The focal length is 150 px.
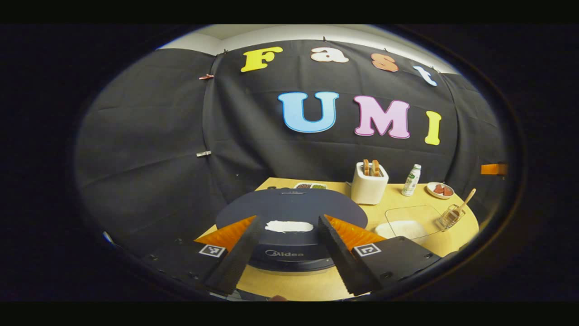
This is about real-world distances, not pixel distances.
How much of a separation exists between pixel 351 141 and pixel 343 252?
789 millimetres

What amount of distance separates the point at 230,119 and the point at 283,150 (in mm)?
413

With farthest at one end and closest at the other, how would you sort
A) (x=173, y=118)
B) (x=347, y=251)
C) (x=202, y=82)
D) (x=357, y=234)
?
(x=202, y=82), (x=173, y=118), (x=357, y=234), (x=347, y=251)

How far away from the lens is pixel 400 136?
2.136ft

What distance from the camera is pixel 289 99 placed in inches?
29.32

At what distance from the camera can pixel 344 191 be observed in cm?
71.4

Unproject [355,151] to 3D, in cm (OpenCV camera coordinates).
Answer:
(38.8, -9.7, 77.5)

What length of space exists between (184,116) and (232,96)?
34.5cm

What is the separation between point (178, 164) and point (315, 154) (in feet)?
2.815

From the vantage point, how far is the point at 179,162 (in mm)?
717

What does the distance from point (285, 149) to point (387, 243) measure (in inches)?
32.25

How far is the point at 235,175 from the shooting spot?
97.6cm

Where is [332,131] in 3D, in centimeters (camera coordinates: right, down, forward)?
(24.5, -21.5, 76.9)

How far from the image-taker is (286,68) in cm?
67.5

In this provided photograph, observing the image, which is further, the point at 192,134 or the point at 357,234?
the point at 192,134

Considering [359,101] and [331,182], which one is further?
[331,182]

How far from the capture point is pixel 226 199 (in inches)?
41.73

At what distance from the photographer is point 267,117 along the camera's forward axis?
0.815 m

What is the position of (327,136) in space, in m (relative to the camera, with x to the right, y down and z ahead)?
(0.219, -0.188, 0.786)

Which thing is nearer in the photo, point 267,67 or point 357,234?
point 357,234

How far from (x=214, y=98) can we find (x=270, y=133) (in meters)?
0.502

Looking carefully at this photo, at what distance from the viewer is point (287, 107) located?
30.17 inches

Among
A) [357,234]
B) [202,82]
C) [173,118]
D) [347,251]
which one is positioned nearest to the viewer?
[347,251]
